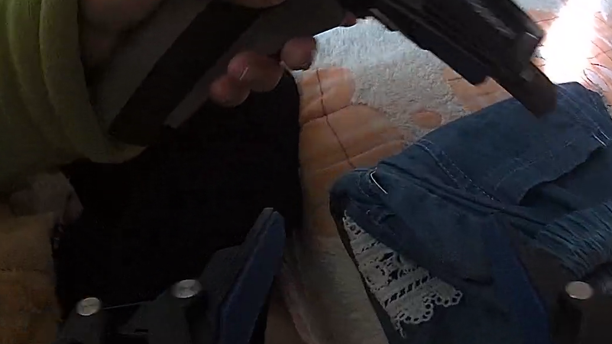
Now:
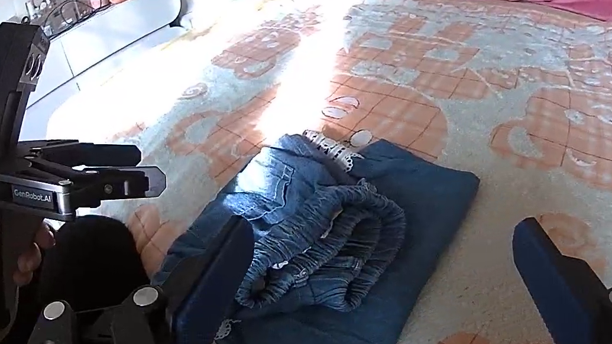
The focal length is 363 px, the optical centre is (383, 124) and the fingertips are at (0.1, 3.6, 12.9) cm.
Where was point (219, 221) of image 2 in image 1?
[496, 159]
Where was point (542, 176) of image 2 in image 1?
out of view
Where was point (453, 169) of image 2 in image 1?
out of view
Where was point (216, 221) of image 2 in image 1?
[489, 156]
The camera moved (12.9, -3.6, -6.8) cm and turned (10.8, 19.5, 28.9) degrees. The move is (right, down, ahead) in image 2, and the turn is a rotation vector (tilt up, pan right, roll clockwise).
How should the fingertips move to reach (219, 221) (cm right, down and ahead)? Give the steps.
In image 1: (496, 159)
Lens distortion: too large to triangulate
Estimated depth ≈ 25.0 cm
Right of the camera ≈ -12.5 cm
Down from the camera ≈ 7.4 cm
From the fingertips = (right, down, depth) − fingertips = (-12.5, 7.4, 25.0) − (0.1, 3.6, 12.9) = (-12.6, 3.8, 12.1) cm
If I closed now, would that point be between the fingertips? no
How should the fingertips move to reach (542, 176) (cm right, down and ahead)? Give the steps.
In image 1: out of view, so can't triangulate
Estimated depth ≈ 31.1 cm
Right of the camera ≈ 14.7 cm
Down from the camera ≈ 4.8 cm
From the fingertips = (right, down, depth) − fingertips = (14.7, 4.8, 31.1) − (0.1, 3.6, 12.9) = (14.6, 1.2, 18.2) cm
If I closed now, would that point be between the fingertips? no
